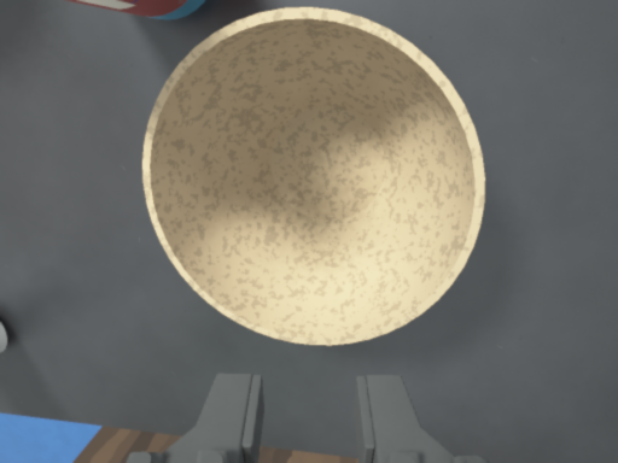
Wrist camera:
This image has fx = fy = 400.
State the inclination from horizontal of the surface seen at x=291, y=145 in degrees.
0 degrees

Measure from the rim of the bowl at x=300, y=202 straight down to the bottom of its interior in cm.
6.5 centimeters

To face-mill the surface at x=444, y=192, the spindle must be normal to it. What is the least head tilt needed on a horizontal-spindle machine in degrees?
25 degrees

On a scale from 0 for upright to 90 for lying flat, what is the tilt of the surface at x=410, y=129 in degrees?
34 degrees

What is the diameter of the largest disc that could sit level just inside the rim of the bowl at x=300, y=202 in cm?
13.0 centimeters

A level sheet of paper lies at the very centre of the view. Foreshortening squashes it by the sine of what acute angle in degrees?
65 degrees

